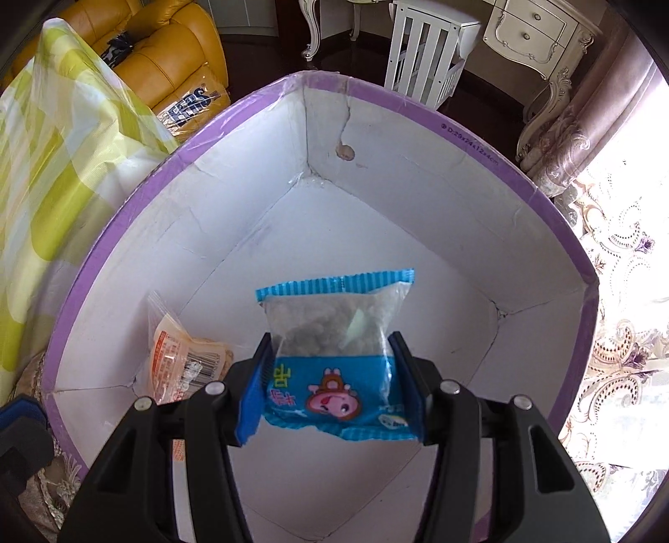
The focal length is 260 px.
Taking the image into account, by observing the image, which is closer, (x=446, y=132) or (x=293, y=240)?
(x=446, y=132)

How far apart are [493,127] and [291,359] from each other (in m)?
1.344

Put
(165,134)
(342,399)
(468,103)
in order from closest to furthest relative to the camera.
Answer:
(342,399) → (165,134) → (468,103)

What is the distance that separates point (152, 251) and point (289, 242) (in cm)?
11.5

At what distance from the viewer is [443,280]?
21.0cm

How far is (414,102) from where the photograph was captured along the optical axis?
12.2 centimetres

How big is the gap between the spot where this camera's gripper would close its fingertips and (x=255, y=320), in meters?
0.096

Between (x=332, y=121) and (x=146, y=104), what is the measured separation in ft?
2.773

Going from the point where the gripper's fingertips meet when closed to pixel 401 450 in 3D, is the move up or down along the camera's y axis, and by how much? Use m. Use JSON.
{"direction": "down", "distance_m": 0.106}

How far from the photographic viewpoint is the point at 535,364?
124 millimetres

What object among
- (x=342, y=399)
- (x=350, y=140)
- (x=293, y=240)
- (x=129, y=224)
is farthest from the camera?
(x=293, y=240)

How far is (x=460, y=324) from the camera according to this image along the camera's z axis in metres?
0.199

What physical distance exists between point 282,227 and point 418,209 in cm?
11.7

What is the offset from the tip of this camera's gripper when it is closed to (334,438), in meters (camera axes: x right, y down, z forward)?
(0.000, 0.092, 0.044)

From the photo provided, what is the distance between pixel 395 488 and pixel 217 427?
0.589ft

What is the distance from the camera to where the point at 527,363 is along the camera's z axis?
133 mm

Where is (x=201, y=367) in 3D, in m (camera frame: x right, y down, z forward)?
(-0.088, 0.062, 0.148)

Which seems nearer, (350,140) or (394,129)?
(394,129)

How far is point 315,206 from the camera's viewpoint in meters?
0.229

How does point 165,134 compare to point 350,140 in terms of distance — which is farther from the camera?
point 165,134

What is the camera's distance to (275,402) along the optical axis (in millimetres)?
88

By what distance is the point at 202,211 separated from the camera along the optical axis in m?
0.158

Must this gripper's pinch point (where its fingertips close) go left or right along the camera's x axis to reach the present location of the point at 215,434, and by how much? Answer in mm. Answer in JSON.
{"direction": "left", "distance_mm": 33}

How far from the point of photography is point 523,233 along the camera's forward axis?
0.133m

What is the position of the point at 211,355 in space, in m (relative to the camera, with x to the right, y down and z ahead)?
(-0.083, 0.055, 0.156)

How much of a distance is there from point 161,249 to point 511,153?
1.274 m

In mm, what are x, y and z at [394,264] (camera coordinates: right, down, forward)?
(52, -9, 215)
